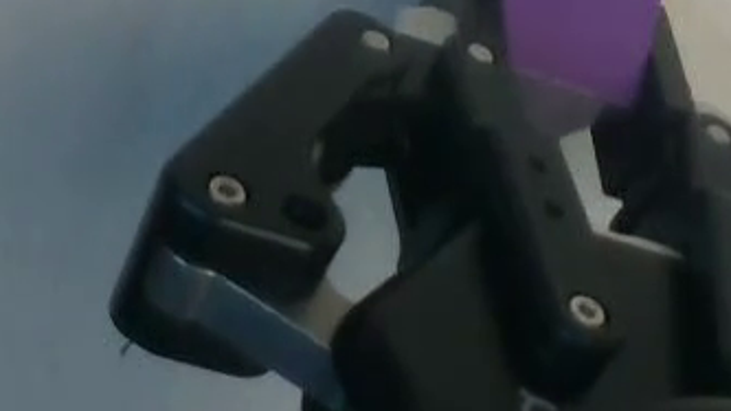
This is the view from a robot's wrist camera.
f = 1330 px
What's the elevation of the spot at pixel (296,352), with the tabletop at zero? approx. 135 millimetres
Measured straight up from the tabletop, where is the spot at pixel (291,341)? approx. 134 millimetres
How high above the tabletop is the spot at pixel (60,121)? approx. 0 millimetres
